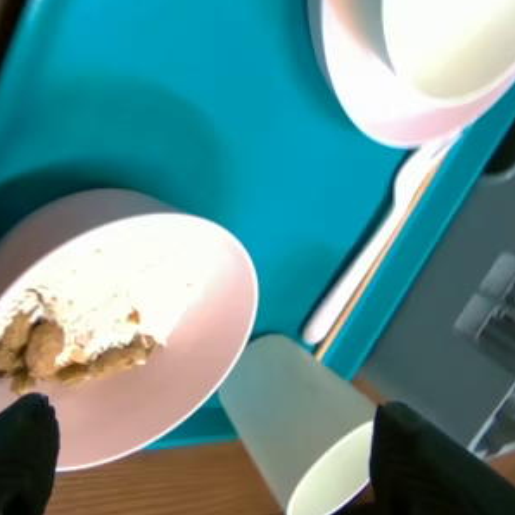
1. Measured horizontally, which side edge of the photo is a longer distance from the teal tray seen at (163, 97): left or right?
right
2. Is the horizontal gap from the teal tray seen at (163, 97) to the left edge bigger than half the image width?
no
